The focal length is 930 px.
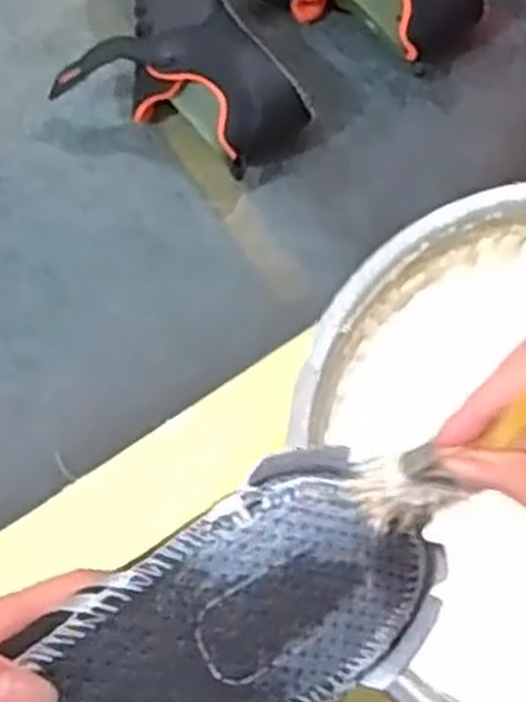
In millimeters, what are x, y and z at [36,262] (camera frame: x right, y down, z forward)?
(-174, -68, 727)

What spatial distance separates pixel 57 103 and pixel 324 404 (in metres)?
0.371

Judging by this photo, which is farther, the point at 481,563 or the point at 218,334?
the point at 481,563

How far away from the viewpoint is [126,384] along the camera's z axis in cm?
69.6

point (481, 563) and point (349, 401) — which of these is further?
point (481, 563)

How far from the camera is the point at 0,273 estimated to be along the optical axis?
721mm

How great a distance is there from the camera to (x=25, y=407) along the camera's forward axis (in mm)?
688

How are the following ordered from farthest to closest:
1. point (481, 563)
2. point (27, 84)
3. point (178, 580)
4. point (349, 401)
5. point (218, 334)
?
point (481, 563) → point (27, 84) → point (218, 334) → point (349, 401) → point (178, 580)

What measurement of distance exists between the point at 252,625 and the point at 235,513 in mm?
40

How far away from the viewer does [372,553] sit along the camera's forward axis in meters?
0.361

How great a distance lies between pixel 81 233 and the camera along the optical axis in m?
0.734

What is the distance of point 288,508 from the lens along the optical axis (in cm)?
35.2

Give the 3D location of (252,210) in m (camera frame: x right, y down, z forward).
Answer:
(-0.008, -0.109, 0.725)

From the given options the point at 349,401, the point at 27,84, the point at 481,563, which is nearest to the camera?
the point at 349,401

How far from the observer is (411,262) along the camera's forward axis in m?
0.568

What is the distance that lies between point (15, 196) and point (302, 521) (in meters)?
0.483

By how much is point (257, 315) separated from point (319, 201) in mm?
104

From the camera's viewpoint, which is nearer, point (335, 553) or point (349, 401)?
point (335, 553)

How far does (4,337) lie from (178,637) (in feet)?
1.408

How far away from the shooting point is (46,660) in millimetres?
312

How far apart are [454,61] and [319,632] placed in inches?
21.89

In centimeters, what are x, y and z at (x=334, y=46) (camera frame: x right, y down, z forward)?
(5.9, -25.3, 77.1)

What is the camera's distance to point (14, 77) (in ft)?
2.560
